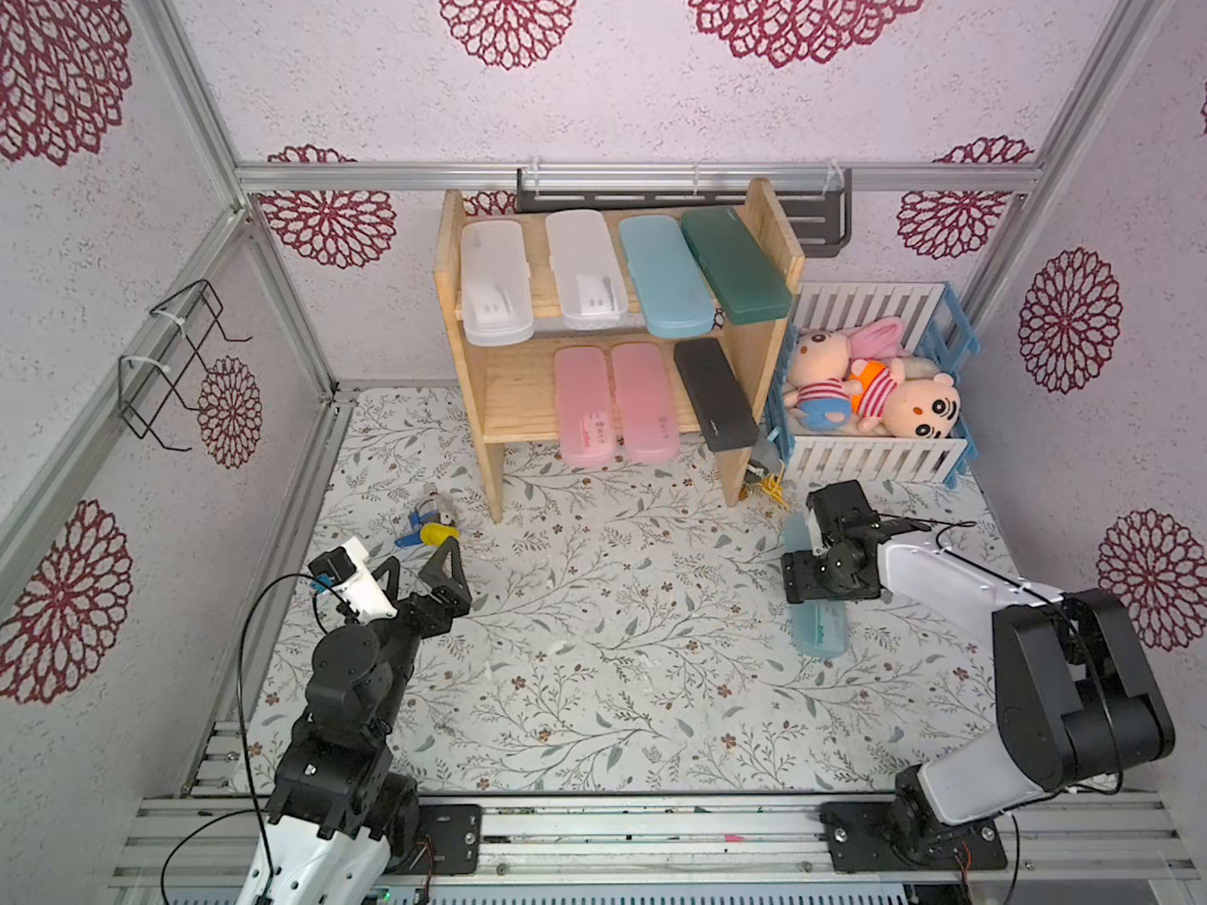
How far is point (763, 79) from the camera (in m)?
0.868
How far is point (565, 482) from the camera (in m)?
1.091
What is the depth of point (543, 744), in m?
0.827
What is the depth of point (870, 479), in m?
1.086
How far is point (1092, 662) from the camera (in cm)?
50.5
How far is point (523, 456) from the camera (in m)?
1.133
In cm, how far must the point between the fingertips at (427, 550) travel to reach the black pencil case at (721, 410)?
43.1
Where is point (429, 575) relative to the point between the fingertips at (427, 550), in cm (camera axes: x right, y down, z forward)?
2.8, 0.8, -9.7
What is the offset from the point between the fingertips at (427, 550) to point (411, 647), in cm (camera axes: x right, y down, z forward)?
1.0, 8.3, -9.7
